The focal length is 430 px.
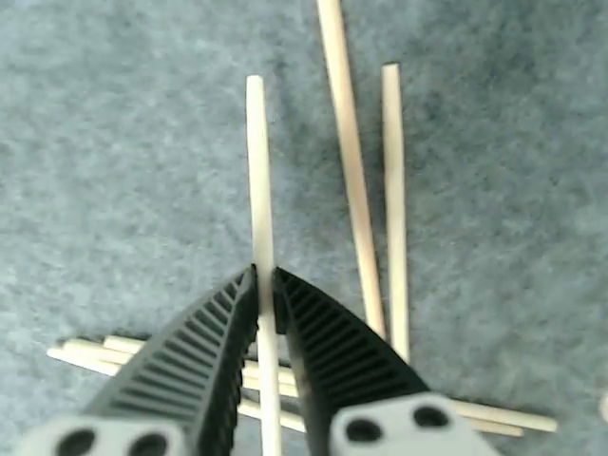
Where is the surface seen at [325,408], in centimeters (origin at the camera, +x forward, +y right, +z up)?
(8.2, 0.4, -3.4)

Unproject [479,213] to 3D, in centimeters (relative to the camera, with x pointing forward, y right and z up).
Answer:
(14.9, 6.1, 0.6)

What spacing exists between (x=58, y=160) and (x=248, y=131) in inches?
2.48

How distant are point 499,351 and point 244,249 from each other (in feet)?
0.360

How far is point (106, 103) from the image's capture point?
0.428ft

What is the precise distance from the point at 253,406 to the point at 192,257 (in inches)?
2.80

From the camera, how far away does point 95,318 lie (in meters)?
0.161

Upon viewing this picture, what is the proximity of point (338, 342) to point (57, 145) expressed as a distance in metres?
0.107

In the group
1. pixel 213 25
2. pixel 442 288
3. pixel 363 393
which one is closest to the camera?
pixel 363 393

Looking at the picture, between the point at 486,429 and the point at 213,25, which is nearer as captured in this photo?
the point at 213,25

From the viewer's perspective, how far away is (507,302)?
0.163 metres

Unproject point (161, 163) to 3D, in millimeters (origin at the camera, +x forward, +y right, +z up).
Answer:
(138, -46, 21)

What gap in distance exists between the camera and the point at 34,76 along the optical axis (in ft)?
0.417

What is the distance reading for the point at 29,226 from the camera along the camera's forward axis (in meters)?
0.146

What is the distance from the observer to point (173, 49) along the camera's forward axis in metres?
0.125

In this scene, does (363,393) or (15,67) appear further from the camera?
(15,67)

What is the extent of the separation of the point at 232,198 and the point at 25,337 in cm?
10.0

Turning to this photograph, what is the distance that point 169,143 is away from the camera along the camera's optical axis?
0.136m

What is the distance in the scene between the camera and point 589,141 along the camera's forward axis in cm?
14.1

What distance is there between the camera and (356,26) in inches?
4.89

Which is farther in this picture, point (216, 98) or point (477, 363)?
point (477, 363)

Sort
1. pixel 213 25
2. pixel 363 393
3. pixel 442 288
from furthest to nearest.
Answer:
1. pixel 442 288
2. pixel 213 25
3. pixel 363 393

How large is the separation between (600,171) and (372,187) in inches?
3.03
